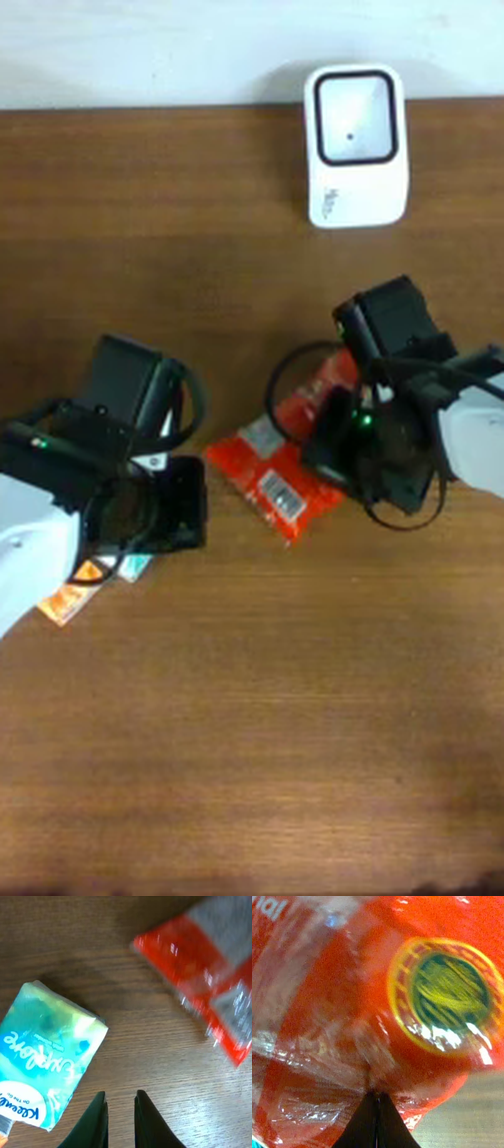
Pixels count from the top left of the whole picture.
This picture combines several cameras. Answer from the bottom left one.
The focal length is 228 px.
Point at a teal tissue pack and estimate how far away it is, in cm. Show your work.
Pixel: (38, 1064)
Opposite edges: (5, 1116), (68, 1000)
Span in the image = sqrt((68 - 5)^2 + (1116 - 1000)^2) = 132 px
True span ≈ 7.4 cm
Depth = focal length * true span / span in the image = 228 * 7.4 / 132 = 12.8 cm
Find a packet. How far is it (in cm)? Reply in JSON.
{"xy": [227, 973], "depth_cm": 15.9}
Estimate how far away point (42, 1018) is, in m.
0.123
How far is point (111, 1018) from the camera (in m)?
0.157
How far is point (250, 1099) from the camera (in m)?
0.196
